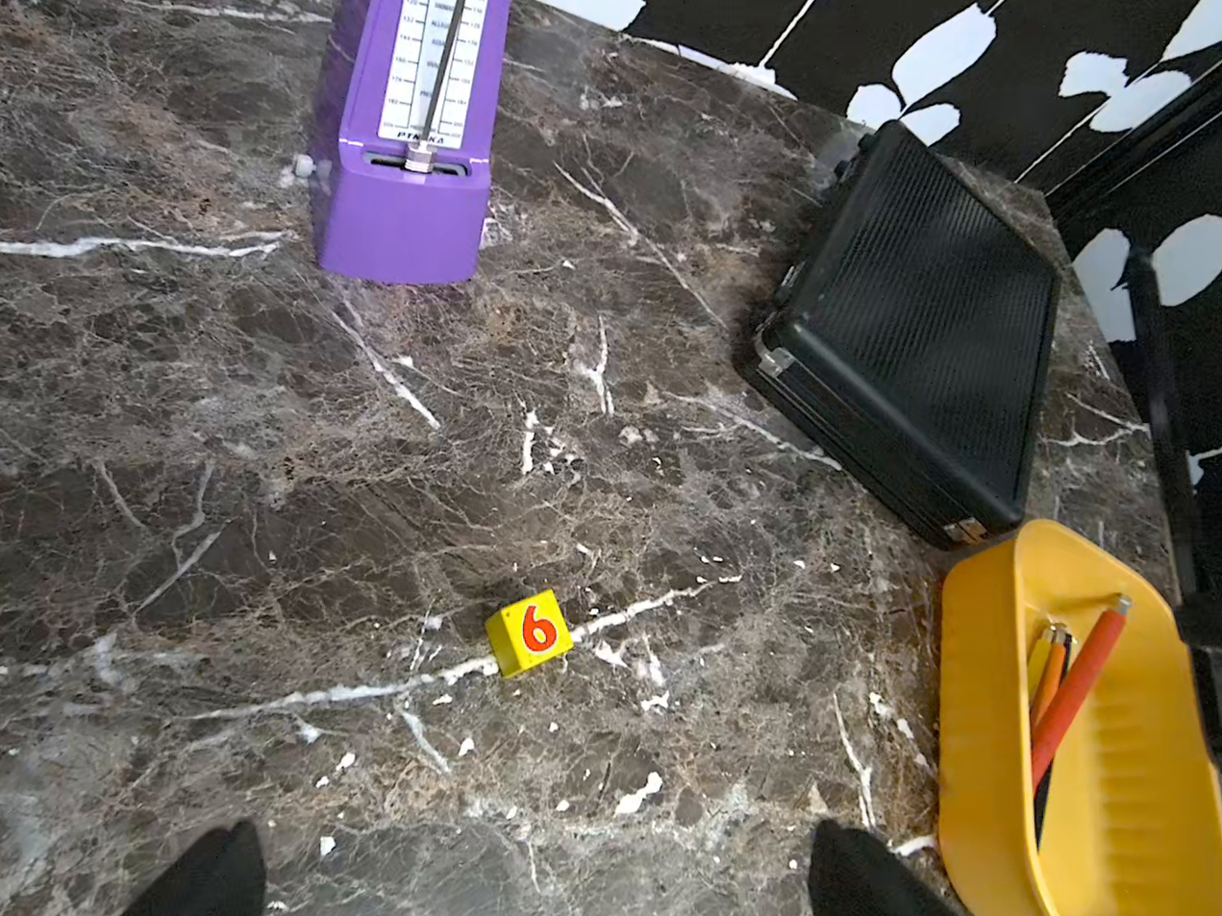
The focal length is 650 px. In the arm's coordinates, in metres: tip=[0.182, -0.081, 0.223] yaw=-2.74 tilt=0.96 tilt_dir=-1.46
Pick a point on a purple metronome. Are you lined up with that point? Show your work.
Purple metronome: pixel (416, 57)
Where the gripper would land, going straight down: (362, 830)
Gap right in the image ≈ -0.025 m (as if seen from straight overhead; perspective puts the point's pixel right of the landing spot)
Gap up in the image ≈ 0.292 m
Image right, in the arm's axes = (cos(yaw), sin(yaw)) = (cos(-2.74), sin(-2.74)) = (-0.920, -0.391)
Image up, in the arm's axes = (-sin(yaw), cos(yaw)) = (0.391, -0.920)
Move = gap right × image right + gap up × image up = -0.025 × (-0.920, -0.391) + 0.292 × (0.391, -0.920) = (0.137, -0.259) m
Target = tip + move = (0.182, -0.081) + (0.137, -0.259) = (0.319, -0.340) m
Length of the move = √(0.137² + (-0.259)²) = 0.293 m
Lined up (within 0.02 m)? 0.293 ≥ 0.02, so no
